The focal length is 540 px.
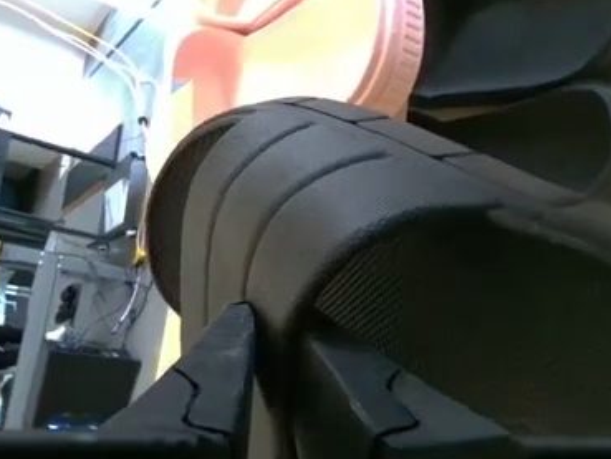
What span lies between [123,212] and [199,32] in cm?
301.8

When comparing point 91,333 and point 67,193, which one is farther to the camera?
point 67,193

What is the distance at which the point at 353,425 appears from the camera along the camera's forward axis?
2.65 inches

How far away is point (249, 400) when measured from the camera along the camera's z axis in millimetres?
73

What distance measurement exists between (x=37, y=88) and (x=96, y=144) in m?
0.874

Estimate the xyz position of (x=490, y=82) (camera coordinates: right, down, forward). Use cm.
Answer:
(12.2, -9.9, 38.1)

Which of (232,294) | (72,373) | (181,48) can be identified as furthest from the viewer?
(72,373)

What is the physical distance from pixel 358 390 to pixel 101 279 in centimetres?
334.7

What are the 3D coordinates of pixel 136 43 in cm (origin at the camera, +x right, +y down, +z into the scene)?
(-129.8, -142.9, 397.2)

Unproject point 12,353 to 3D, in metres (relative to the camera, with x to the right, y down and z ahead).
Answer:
(-1.838, 0.784, 3.118)

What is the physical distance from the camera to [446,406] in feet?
0.221

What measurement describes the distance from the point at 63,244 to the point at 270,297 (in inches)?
139.72

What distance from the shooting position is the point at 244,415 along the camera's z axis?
0.216 ft

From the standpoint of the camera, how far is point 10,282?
3144 millimetres

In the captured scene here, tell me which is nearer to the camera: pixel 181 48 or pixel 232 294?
pixel 232 294

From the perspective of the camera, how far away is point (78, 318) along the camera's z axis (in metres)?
3.055

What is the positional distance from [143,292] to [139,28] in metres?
2.189

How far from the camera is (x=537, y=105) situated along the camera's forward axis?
0.347m

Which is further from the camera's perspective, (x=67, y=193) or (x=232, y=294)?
(x=67, y=193)

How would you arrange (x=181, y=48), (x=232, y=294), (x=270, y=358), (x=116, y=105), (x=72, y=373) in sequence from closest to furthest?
(x=270, y=358) → (x=232, y=294) → (x=181, y=48) → (x=72, y=373) → (x=116, y=105)

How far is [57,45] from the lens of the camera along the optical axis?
443.1cm

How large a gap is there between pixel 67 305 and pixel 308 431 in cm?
340.5

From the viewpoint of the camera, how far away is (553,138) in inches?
13.29
